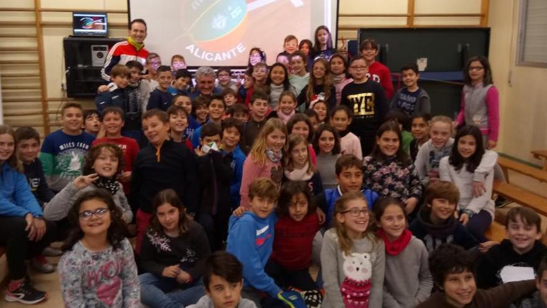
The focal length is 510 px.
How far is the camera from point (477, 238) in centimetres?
323

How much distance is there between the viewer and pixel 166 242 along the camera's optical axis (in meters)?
2.85

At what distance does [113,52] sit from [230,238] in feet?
11.7

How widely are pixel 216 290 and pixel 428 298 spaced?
39.6 inches

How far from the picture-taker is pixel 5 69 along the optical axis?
653 cm

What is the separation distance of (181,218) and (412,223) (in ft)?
4.37

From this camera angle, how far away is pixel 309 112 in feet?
13.7

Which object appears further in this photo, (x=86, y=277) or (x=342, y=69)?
(x=342, y=69)

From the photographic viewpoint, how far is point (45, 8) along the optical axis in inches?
255

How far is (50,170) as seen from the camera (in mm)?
3646

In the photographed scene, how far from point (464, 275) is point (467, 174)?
4.31 feet

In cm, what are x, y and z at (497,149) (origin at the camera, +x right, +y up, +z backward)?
(313, 7, -712)

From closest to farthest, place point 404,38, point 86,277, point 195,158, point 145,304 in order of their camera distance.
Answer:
point 86,277 < point 145,304 < point 195,158 < point 404,38

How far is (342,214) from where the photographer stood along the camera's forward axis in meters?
2.63

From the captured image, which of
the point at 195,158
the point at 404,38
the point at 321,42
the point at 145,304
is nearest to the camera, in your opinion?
the point at 145,304

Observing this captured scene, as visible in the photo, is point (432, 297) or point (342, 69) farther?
point (342, 69)

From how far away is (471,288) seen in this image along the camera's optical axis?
2260 mm

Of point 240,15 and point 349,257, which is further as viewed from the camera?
point 240,15

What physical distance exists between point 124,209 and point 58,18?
4.34 m

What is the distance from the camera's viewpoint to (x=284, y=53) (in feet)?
19.1

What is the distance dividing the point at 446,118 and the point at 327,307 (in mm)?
1786

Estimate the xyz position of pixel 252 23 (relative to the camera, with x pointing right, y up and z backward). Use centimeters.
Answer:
(-28, 172, -673)

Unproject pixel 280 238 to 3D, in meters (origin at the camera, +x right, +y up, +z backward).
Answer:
(0.04, -0.50, -3.01)
